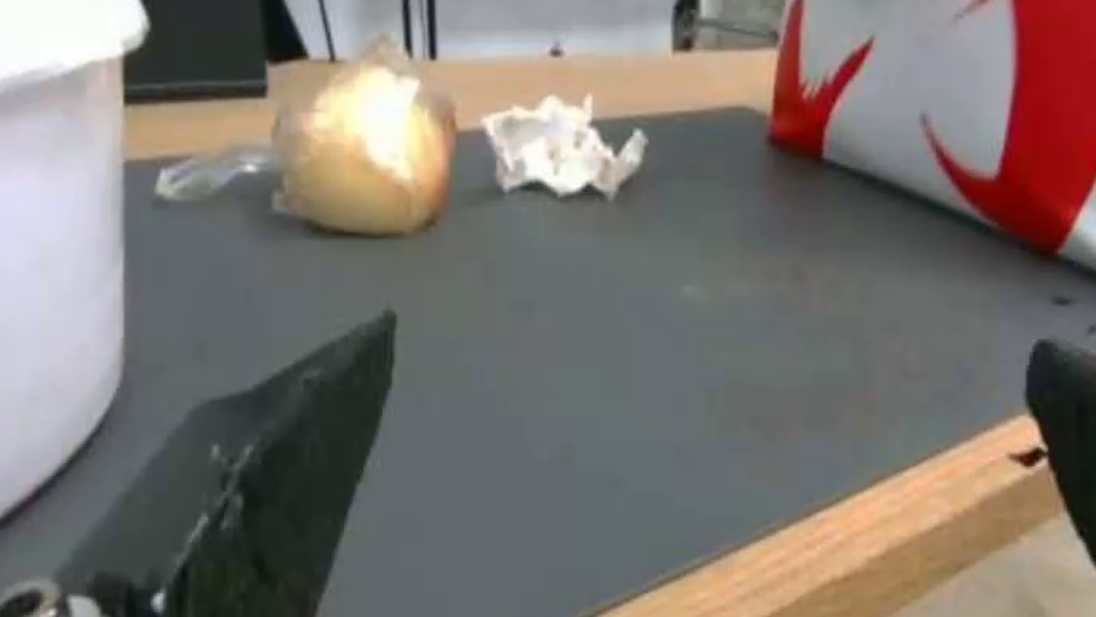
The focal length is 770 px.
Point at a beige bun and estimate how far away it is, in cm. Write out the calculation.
Pixel: (371, 148)
Edge pixels: (285, 138), (450, 160)
Apparent span = sqrt((450 - 285)^2 + (160 - 138)^2) = 166 px
Actual span ≈ 7.8 cm
Distance = focal length * actual span / apparent span = 770 * 7.8 / 166 = 36.2 cm
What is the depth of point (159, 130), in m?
0.494
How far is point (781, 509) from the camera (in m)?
0.237
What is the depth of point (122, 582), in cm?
6.9
